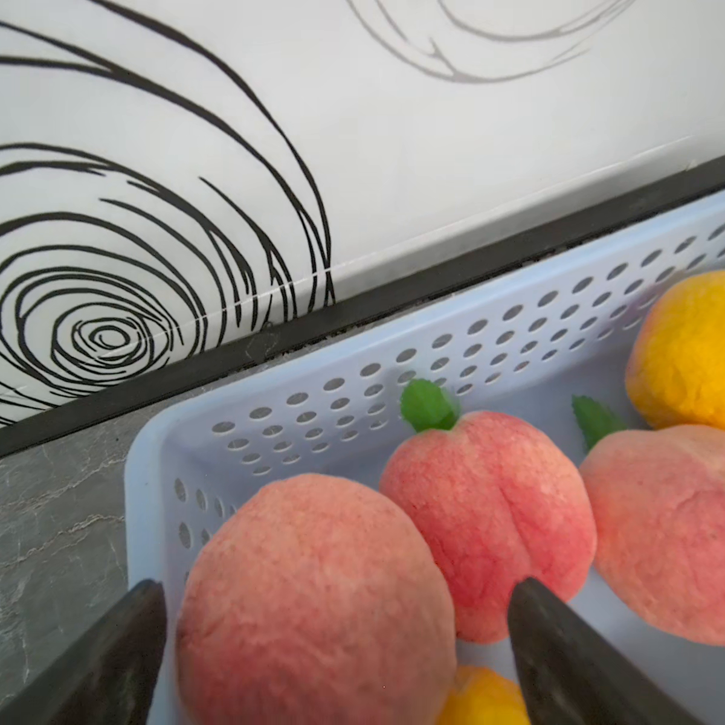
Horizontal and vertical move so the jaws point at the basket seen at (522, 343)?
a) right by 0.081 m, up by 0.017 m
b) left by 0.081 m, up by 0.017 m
a
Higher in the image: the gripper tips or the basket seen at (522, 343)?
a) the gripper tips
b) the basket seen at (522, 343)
b
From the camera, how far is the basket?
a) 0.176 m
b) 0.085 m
a
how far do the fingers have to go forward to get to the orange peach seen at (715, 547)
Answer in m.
0.018 m
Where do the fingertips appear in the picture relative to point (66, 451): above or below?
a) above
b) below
b
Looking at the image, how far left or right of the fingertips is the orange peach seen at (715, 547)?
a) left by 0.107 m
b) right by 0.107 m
b
